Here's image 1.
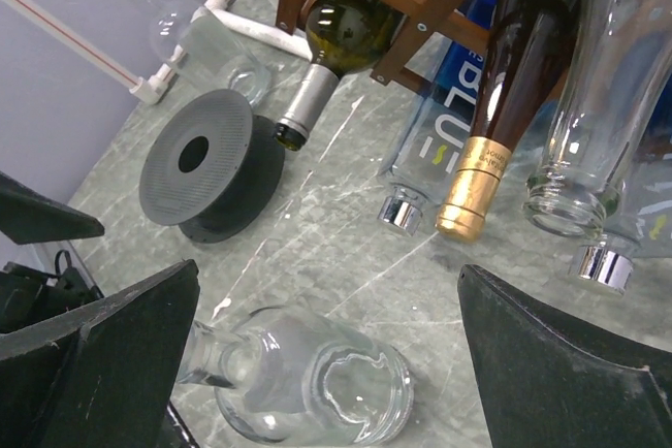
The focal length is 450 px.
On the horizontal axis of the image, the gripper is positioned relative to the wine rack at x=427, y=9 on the left.
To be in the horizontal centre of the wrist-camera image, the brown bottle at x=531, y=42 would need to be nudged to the left.
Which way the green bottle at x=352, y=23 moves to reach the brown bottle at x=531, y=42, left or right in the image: right.
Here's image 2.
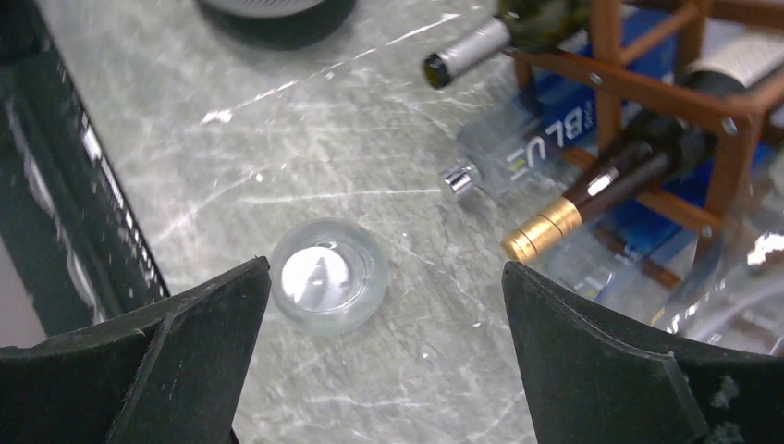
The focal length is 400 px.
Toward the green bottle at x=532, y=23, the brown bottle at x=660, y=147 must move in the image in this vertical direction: up.
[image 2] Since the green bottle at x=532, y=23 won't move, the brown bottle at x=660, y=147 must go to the left in the image to meet it.
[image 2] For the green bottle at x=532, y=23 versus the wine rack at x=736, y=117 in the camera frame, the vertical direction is up.
